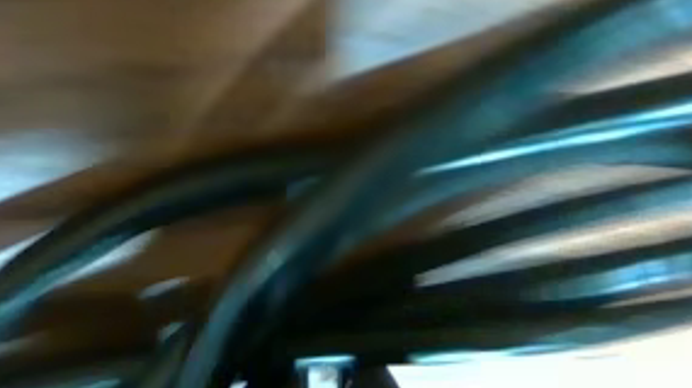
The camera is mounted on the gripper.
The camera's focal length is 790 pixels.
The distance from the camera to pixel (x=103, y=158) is 2.7 inches.
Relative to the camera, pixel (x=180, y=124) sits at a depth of 2.7 inches.
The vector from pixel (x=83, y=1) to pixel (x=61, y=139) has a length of 0.5 inches.
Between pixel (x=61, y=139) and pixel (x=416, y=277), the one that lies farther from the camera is pixel (x=416, y=277).
